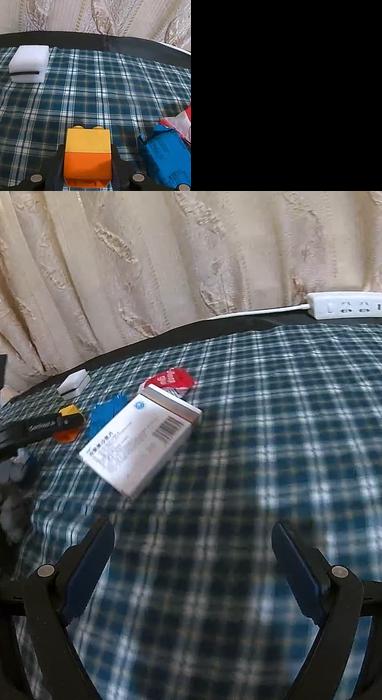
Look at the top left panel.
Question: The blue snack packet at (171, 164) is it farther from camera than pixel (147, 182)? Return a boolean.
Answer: True

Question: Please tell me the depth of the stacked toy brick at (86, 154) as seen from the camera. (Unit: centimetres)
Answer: 10

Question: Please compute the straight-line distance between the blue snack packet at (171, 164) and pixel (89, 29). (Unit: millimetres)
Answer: 283

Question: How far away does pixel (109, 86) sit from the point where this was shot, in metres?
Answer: 0.20

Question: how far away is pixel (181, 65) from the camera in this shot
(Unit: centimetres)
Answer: 29

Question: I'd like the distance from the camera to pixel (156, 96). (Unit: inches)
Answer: 8

